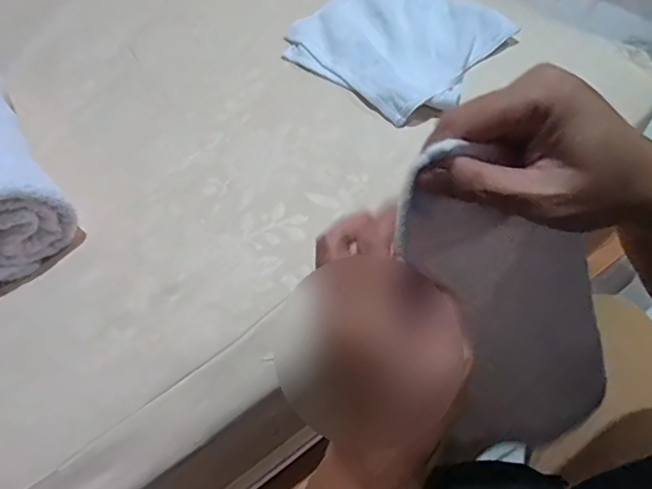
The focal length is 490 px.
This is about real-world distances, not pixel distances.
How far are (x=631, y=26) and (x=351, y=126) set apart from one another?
1335mm

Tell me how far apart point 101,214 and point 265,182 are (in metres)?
0.17

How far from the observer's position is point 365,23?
623mm

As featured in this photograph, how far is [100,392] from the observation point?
43.4 centimetres

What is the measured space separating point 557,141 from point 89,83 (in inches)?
25.18

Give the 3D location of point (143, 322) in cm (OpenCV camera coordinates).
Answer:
(-16.5, 6.9, 45.2)

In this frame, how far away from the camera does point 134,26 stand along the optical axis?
0.74 metres

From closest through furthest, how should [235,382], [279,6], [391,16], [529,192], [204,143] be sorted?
[529,192] → [235,382] → [204,143] → [391,16] → [279,6]

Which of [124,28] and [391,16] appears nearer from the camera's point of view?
[391,16]

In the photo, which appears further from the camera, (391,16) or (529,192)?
(391,16)

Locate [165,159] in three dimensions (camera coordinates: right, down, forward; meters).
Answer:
(-0.178, -0.095, 0.549)

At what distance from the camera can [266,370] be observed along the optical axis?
1.370 ft

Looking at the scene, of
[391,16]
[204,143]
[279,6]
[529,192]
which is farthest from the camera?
[279,6]

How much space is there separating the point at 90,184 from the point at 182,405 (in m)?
0.27

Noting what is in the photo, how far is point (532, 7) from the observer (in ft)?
5.24

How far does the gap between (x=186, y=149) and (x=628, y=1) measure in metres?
1.50

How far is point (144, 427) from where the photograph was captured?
42.2cm

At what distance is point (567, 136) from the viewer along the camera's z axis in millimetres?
211

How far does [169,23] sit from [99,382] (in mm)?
535

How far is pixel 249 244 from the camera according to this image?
480mm

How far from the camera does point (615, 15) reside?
1.46 meters

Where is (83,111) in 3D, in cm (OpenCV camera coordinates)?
(-30.7, -16.9, 62.5)

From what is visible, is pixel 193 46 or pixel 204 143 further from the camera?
pixel 193 46
